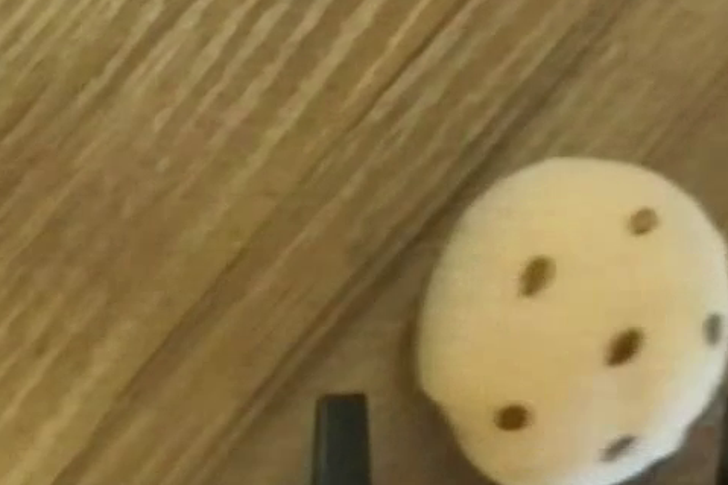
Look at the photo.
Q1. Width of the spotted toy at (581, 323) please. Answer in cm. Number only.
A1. 4.9

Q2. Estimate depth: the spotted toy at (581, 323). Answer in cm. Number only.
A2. 16.8

